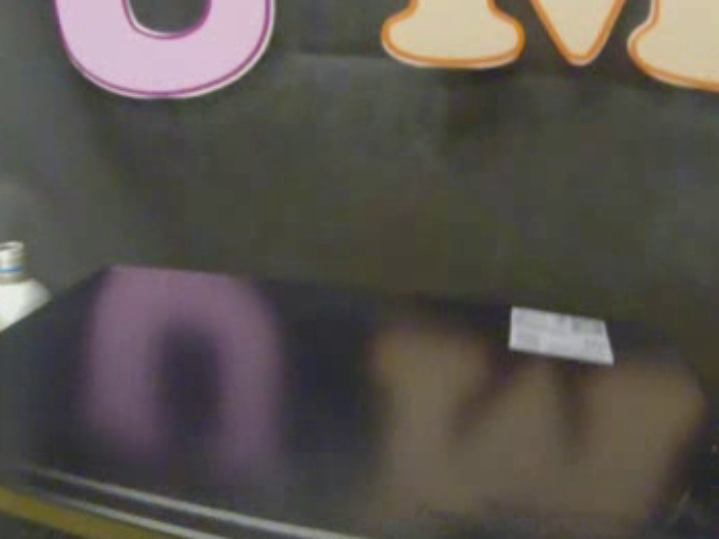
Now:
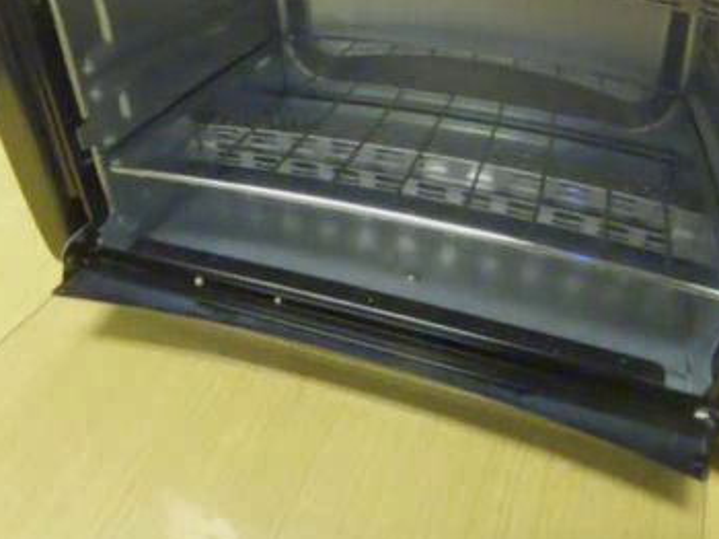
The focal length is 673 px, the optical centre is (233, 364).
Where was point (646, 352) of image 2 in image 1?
out of view
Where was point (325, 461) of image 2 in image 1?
out of view
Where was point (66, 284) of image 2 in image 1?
out of view
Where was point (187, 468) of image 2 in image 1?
out of view
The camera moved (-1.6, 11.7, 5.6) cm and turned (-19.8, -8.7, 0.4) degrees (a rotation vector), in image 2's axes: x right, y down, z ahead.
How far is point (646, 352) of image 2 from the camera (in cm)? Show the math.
In image 1: out of view, so can't triangulate
Estimated depth ≈ 19.6 cm
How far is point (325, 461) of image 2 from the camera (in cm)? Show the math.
In image 1: out of view, so can't triangulate
Estimated depth ≈ 22.5 cm
